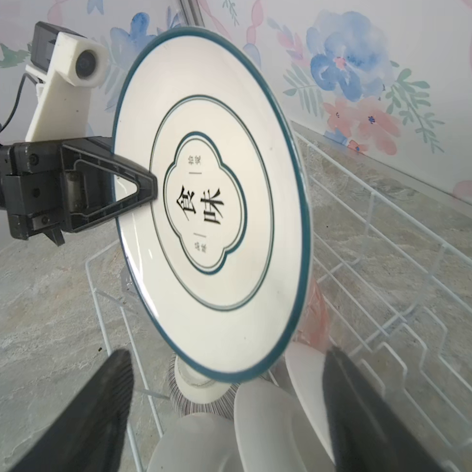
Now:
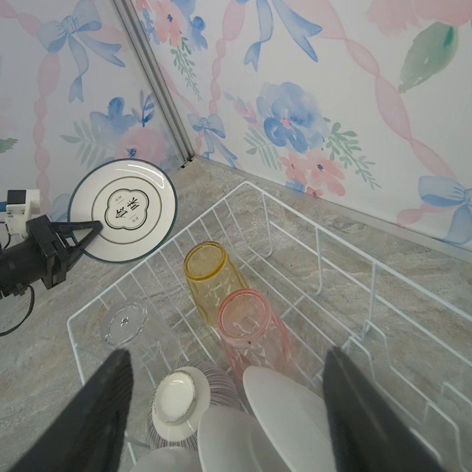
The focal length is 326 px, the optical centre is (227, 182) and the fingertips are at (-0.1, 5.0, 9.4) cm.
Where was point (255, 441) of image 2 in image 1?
[295, 425]
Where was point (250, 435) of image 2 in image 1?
[289, 417]
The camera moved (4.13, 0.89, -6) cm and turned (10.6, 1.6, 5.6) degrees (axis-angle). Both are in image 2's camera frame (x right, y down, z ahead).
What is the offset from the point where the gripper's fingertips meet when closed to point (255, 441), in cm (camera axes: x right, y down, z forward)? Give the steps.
Match in image 1: (295, 425)
Lens distortion: small
Corrected for the turn = (295, 425) rotated by (-10.6, -1.6, -5.6) degrees = (327, 523)
Disparity in y = 523 - 441 = 82 px
Pixels from centre = 523 - 182 = 341 px
Depth = (focal length * move down - pixels from centre * move ahead) / disparity = (326 * 0.89 - 341 * (-6)) / 82 = (290.14 - (-2046)) / 82 = 2336.14 / 82 = 28.5 cm
Right of the camera ~ 2.5 cm
Down from the camera ~ 21.3 cm
Offset = (right, down, depth) - fingertips = (2.5, 21.3, 28.5) - (-0.1, 5.0, 9.4) = (2.6, 16.3, 19.1) cm
If I closed now, would that point be between the fingertips? no
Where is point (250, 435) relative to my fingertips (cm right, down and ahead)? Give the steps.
Match in image 1: (289, 417)
Lens distortion: small
Corrected for the turn = (289, 417) rotated by (-10.6, -1.6, -5.6) degrees = (319, 513)
Disparity in y = 513 - 435 = 78 px
Pixels from centre = 513 - 182 = 331 px
Depth = (focal length * move down - pixels from centre * move ahead) / disparity = (326 * 0.89 - 331 * (-6)) / 78 = (290.14 - (-1986)) / 78 = 2276.14 / 78 = 29.2 cm
Right of the camera ~ 2.1 cm
Down from the camera ~ 21.3 cm
Offset = (right, down, depth) - fingertips = (2.1, 21.3, 29.2) - (-0.1, 5.0, 9.4) = (2.2, 16.3, 19.8) cm
If I closed now, would that point be between the fingertips? no
